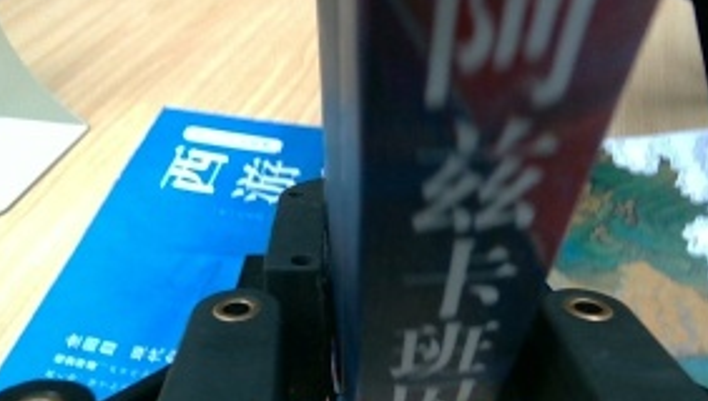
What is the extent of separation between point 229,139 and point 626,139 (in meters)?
0.170

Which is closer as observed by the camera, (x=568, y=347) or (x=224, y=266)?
(x=568, y=347)

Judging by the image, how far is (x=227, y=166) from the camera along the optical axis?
0.236 m

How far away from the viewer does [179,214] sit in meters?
0.218

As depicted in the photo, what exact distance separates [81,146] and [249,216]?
168 mm

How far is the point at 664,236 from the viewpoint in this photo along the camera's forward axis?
19.2cm

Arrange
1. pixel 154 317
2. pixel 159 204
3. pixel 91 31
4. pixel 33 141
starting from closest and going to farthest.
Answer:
1. pixel 154 317
2. pixel 159 204
3. pixel 33 141
4. pixel 91 31

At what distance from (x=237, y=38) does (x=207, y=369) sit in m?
0.385

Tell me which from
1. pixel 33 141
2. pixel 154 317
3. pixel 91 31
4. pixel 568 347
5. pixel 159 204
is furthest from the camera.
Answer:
pixel 91 31

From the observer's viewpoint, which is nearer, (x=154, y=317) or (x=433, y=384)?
(x=433, y=384)

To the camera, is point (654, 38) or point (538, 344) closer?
point (538, 344)

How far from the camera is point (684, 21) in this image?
1.208 feet

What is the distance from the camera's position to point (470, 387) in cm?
7.0

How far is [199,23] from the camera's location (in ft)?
1.441

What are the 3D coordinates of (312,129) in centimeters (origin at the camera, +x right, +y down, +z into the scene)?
(-1.9, -3.2, 25.3)

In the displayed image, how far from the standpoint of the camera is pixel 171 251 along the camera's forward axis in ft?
0.671

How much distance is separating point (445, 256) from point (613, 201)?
0.176 meters

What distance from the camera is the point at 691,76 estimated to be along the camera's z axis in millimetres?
322

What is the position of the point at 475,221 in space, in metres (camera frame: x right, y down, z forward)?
(0.011, 0.002, 0.051)

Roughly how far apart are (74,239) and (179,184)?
7.9cm

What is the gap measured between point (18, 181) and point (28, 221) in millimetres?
38

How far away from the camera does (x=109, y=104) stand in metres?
0.360

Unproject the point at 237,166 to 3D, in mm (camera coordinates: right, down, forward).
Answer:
(-50, -14, 236)
